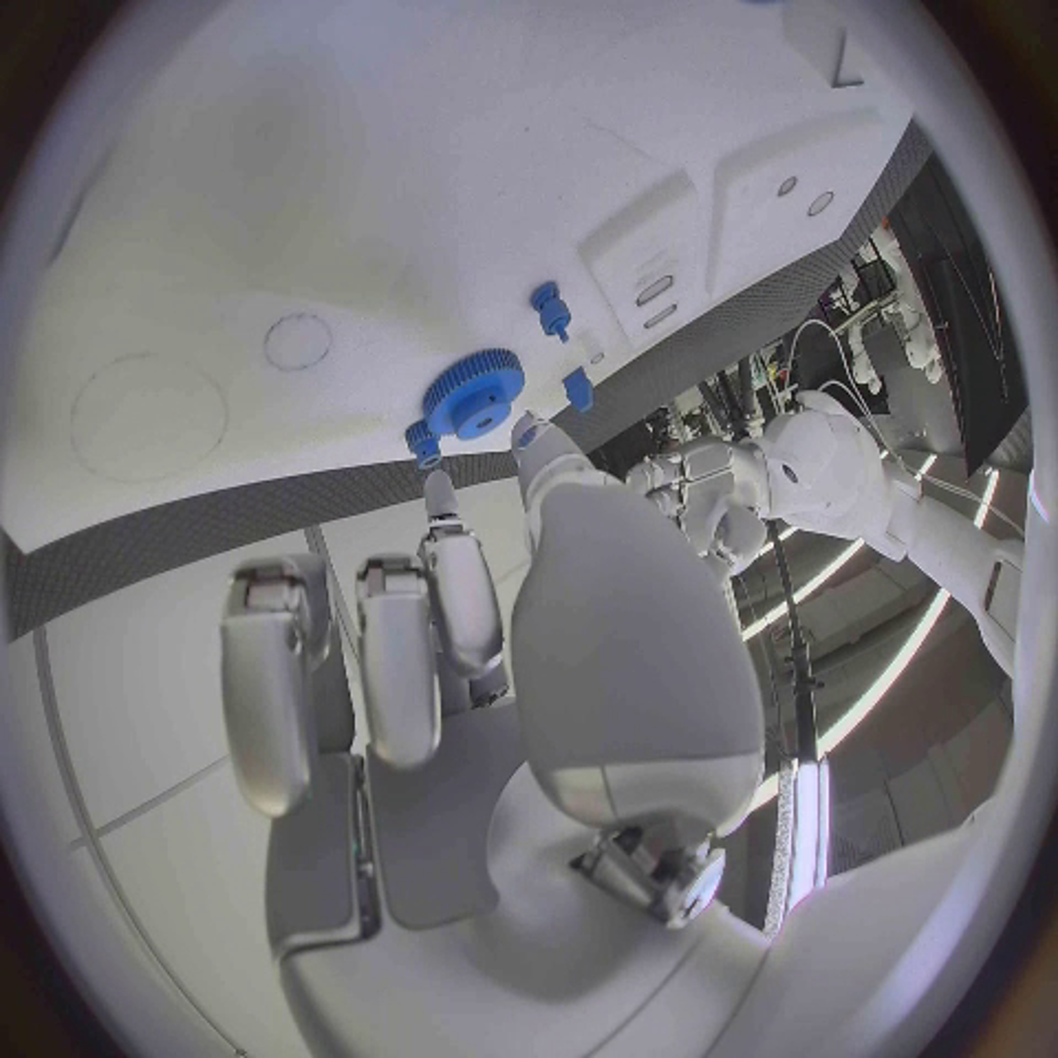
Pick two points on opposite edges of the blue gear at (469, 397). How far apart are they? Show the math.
Real span ≈ 5.7 cm
Edge pixels: (425, 420), (520, 373)
Span in pixels = √((520 − 425)² + (420 − 373)²) = 106 px
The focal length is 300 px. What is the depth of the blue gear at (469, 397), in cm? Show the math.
Distance from the camera = focal length × real span ÷ span in pixels = 300 × 5.7 ÷ 106 = 16.1 cm
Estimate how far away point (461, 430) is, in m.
0.167
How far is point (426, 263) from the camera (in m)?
0.081
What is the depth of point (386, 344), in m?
0.106
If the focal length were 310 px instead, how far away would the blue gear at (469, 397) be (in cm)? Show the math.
Distance from the camera = focal length × real span ÷ span in pixels = 310 × 5.7 ÷ 106 = 16.7 cm
